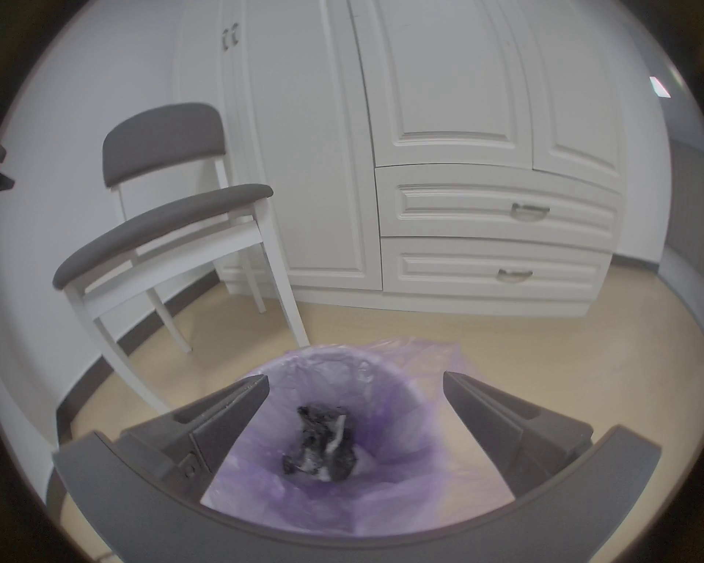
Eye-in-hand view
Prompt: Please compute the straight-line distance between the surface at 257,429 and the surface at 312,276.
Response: 51.8cm

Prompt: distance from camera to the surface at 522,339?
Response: 42.9cm

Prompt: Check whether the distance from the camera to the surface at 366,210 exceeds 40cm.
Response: Yes

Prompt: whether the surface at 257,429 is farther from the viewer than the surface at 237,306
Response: No

